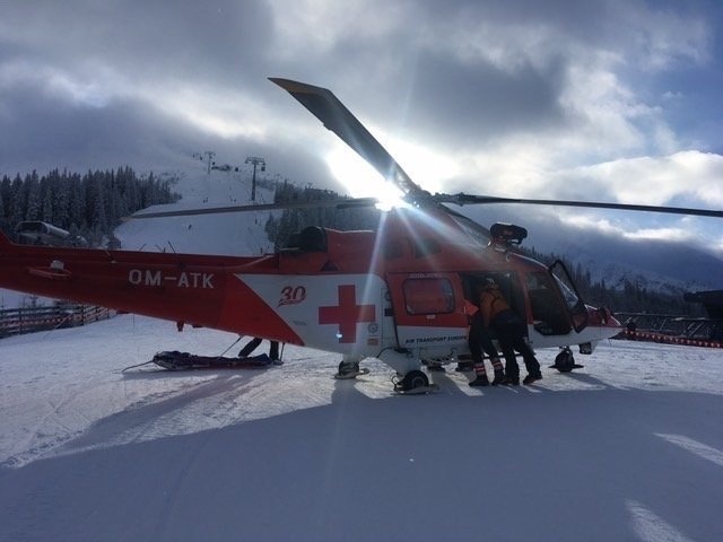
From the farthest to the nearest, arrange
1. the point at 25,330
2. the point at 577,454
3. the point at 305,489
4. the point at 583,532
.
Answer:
1. the point at 25,330
2. the point at 577,454
3. the point at 305,489
4. the point at 583,532

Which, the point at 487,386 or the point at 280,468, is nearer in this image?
the point at 280,468

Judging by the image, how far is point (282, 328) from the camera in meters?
8.34

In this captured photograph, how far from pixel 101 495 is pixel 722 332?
968 inches

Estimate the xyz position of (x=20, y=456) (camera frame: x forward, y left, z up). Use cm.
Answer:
(438, 292, -159)

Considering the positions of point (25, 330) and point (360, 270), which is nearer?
point (360, 270)

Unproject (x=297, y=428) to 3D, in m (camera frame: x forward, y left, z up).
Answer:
(5.25, 0.66, -1.62)

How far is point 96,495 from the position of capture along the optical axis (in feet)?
11.6

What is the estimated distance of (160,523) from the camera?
3.08 metres

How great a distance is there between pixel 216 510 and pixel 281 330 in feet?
16.9

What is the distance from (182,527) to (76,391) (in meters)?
5.46

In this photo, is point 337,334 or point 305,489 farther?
point 337,334

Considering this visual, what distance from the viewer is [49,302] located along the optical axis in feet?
176

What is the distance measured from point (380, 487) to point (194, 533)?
1307 mm

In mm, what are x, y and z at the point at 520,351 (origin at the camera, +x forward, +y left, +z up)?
(8609, -2676, -1362)

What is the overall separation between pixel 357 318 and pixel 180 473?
473 cm

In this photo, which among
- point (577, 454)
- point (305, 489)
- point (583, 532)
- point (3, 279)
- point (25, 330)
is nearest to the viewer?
point (583, 532)

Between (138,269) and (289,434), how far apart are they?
13.9 ft

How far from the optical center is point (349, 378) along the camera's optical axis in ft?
29.3

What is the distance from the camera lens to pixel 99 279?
772 cm

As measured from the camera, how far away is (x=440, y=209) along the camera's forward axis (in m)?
8.55

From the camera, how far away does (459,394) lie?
24.9 feet

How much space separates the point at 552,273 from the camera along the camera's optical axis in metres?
9.70
